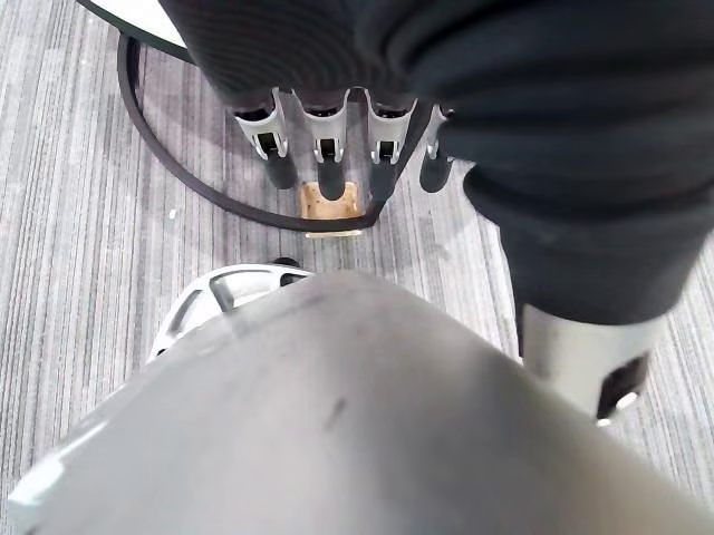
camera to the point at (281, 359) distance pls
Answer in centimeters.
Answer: 14.8 cm
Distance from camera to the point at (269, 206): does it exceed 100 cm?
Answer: no
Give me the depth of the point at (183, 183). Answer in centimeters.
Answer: 66.4 cm
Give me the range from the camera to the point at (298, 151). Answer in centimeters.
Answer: 72.9 cm
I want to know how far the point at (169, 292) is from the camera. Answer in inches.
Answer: 24.2 in
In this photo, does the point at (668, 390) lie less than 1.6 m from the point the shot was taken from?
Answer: yes
